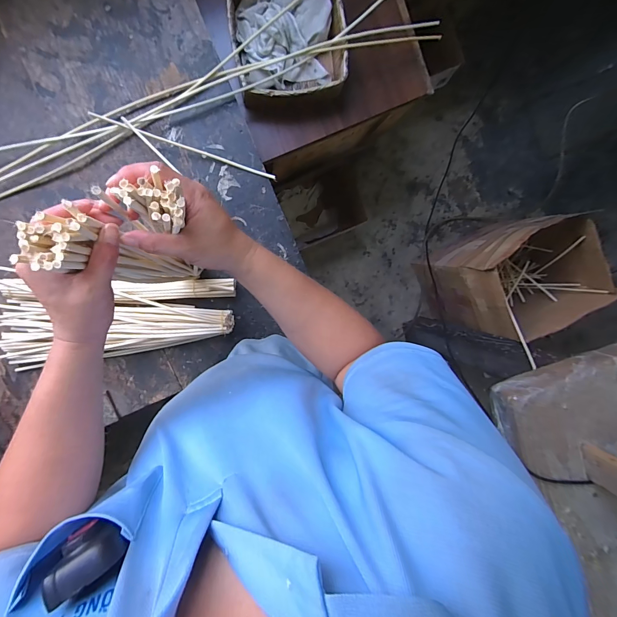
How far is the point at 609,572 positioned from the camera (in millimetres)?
821

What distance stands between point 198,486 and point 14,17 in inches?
36.82

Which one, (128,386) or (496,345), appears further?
(496,345)

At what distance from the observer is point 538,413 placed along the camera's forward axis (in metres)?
0.734

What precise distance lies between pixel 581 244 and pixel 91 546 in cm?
140.2

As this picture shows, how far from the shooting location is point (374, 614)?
0.553ft

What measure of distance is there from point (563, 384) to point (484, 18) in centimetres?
131.2

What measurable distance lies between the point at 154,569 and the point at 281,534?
91 mm

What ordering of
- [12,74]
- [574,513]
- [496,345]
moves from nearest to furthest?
[12,74], [574,513], [496,345]

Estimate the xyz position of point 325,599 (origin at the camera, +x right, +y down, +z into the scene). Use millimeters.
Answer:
(7, 142, 174)

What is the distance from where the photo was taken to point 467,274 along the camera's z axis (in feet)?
3.522

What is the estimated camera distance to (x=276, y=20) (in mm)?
644

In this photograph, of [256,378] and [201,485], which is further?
[256,378]

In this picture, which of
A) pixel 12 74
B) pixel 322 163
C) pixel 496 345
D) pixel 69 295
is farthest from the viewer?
pixel 322 163

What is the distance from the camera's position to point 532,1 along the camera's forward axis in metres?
1.092

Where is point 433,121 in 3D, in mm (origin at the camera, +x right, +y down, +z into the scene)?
(500, -767, 1305)

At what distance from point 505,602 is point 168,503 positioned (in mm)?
236

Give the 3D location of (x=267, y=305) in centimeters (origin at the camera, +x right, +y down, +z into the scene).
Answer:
(-5.3, -0.7, 39.1)

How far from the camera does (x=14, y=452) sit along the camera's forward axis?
30.3 centimetres

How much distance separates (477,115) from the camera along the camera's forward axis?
52.09 inches

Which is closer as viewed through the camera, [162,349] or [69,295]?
[69,295]

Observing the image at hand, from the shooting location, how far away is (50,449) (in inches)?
12.09

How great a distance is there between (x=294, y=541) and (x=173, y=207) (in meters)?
0.259
